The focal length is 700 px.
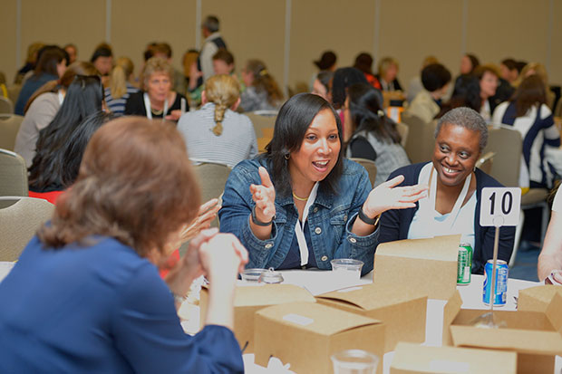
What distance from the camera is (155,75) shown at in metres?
5.73

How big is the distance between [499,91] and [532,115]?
287cm

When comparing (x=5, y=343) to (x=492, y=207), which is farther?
(x=492, y=207)

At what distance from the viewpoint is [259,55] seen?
11523mm

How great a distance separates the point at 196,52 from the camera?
9391 mm

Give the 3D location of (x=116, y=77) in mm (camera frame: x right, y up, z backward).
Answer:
(-1424, 949, -6062)

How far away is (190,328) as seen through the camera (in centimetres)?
184

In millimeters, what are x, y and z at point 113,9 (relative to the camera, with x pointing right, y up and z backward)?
(-2530, 2687, -10594)

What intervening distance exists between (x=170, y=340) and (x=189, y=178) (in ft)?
0.93

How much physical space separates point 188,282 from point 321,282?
89 centimetres

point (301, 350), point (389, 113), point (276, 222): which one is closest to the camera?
point (301, 350)

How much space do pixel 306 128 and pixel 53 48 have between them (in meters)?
4.90

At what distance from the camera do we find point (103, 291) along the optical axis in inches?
45.0

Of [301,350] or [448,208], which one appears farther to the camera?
[448,208]

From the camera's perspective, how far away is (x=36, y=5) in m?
10.3

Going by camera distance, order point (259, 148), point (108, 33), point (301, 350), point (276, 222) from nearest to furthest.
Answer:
point (301, 350) < point (276, 222) < point (259, 148) < point (108, 33)

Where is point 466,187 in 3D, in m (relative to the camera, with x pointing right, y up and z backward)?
(0.72, 0.00, -2.71)

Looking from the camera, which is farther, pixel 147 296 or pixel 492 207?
pixel 492 207

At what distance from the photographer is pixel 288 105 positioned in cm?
259

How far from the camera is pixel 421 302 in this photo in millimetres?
1767

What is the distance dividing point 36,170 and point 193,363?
2.59 metres

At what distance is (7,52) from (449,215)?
9.13 meters

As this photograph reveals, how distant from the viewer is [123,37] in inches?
421
